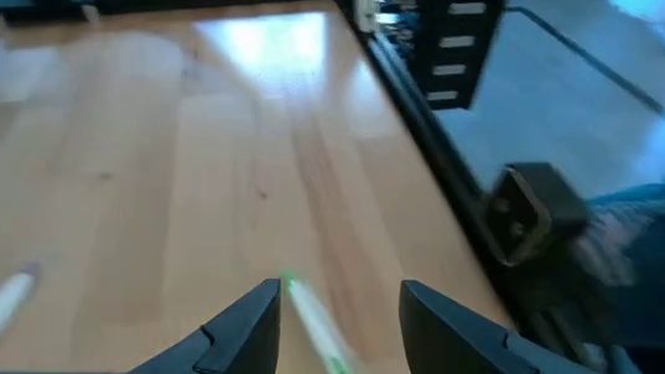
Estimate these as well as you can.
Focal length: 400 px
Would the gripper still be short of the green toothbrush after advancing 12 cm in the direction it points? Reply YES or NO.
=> NO
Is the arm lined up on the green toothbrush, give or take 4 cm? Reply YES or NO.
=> NO
